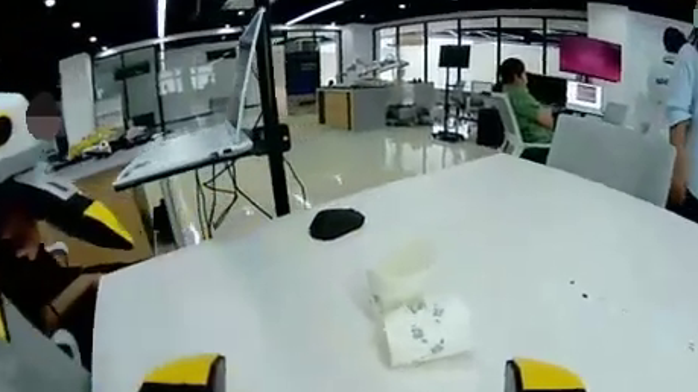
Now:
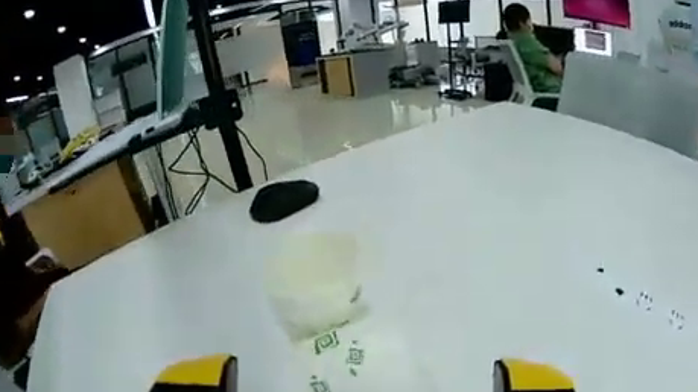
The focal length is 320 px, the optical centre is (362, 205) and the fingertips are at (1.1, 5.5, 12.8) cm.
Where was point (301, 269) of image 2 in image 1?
[397, 265]
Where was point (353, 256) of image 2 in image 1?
[430, 257]
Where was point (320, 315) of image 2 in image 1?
[406, 294]
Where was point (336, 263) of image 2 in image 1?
[420, 261]
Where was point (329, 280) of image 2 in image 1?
[418, 271]
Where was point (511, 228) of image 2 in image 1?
[514, 254]
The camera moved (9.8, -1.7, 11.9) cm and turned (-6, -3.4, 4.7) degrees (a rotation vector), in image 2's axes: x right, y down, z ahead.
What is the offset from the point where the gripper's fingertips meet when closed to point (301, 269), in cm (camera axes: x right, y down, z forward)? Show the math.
Same point in image 1: (397, 265)
Lens distortion: small
Corrected for the turn = (397, 265) rotated by (6, 3.4, -4.7) degrees = (419, 227)
Disparity in x = 419 - 301 = 118 px
Pixels from centre = 419 - 362 = 57 px
Depth = (focal length * move right - pixels from centre * move ahead) / disparity = (320 * 9.8 - 57 * 11.9) / 118 = (3136 - 678.3) / 118 = 2457.7 / 118 = 20.8 cm
Right of the camera ≈ -4.1 cm
Down from the camera ≈ 4.3 cm
From the fingertips = (right, down, depth) - fingertips = (-4.1, 4.3, 20.8) - (1.1, 5.5, 12.8) = (-5.2, -1.2, 8.0) cm
Between the fingers? no
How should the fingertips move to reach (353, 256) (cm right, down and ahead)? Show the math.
Same point in image 1: (430, 257)
Lens distortion: small
Corrected for the turn = (430, 257) rotated by (6, 3.4, -4.7) degrees = (452, 217)
Disparity in x = 452 - 353 = 99 px
Pixels from centre = 452 - 362 = 90 px
Depth = (focal length * move right - pixels from centre * move ahead) / disparity = (320 * 9.8 - 90 * 11.9) / 99 = (3136 - 1071) / 99 = 2065 / 99 = 20.9 cm
Right of the camera = (x - centre x) * depth / focal length = (353 - 362) * 20.9 / 320 = -0.6 cm
Down from the camera = (y - centre y) * depth / focal length = (256 - 205) * 20.9 / 320 = 3.3 cm
From the fingertips = (right, down, depth) - fingertips = (-0.6, 3.3, 20.9) - (1.1, 5.5, 12.8) = (-1.7, -2.2, 8.1) cm
Between the fingers? no
